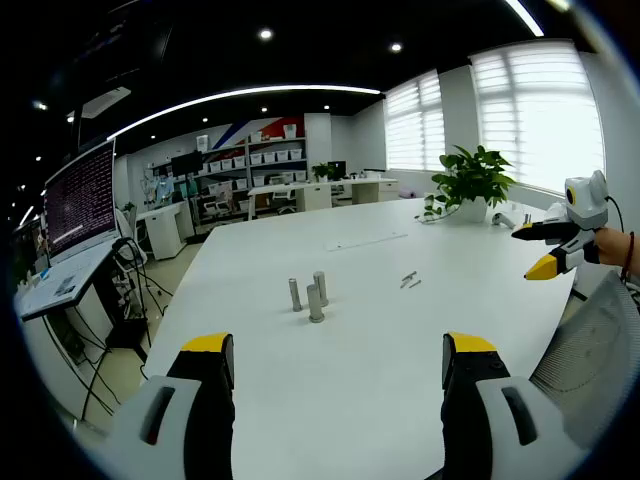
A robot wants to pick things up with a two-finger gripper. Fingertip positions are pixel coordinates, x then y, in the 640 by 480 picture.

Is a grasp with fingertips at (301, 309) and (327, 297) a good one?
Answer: Yes

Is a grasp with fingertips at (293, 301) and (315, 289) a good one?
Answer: No

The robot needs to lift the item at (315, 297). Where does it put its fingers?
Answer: [[302, 304], [326, 301]]

